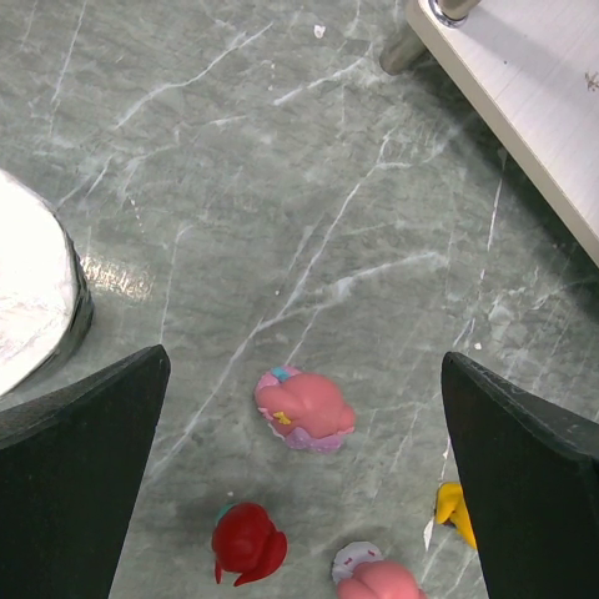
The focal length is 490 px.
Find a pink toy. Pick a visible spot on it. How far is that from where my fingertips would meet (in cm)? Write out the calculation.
Where the fingertips would meet: at (302, 360), depth ≈ 14.9 cm
Pink toy: at (305, 408), depth ≈ 25.8 cm
Ahead = object depth − fingertip depth = 25.8 − 14.9 = 10.9 cm
Right of the fingertips ≈ -0.3 cm
Down from the fingertips ≈ 3.8 cm
Straight-line distance = √(ahead² + right² + down²) = √(10.9² + (-0.3)² + 3.8²) = 11.5 cm
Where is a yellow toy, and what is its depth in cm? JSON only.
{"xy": [452, 508], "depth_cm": 33.4}
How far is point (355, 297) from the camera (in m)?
0.337
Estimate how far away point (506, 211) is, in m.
0.398
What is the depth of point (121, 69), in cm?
28.9
